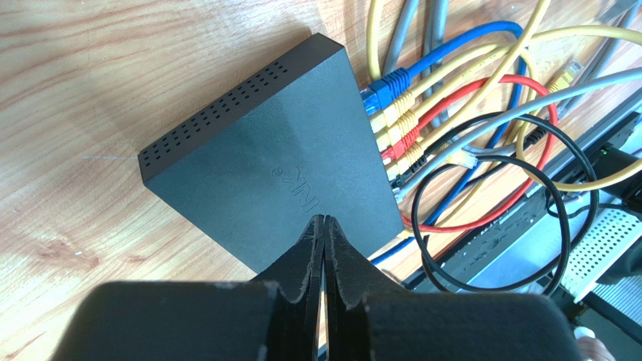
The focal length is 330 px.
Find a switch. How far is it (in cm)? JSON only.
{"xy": [271, 165], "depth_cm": 15.4}
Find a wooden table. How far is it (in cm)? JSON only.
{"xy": [90, 90], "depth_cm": 12.2}
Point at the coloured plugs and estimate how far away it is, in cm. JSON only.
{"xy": [392, 128], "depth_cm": 19.2}
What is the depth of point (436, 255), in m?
0.407
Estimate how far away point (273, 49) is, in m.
0.151
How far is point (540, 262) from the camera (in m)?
0.753
